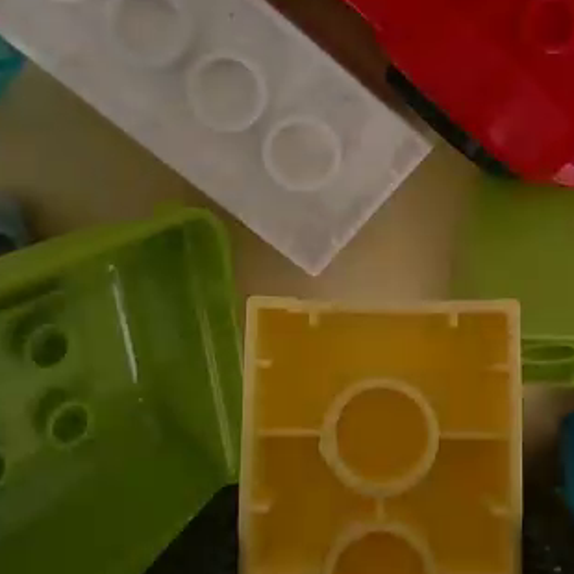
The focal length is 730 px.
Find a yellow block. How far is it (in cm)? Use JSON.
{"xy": [380, 497], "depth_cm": 8.0}
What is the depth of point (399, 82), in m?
0.117
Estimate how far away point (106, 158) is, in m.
0.139
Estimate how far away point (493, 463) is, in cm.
8.3
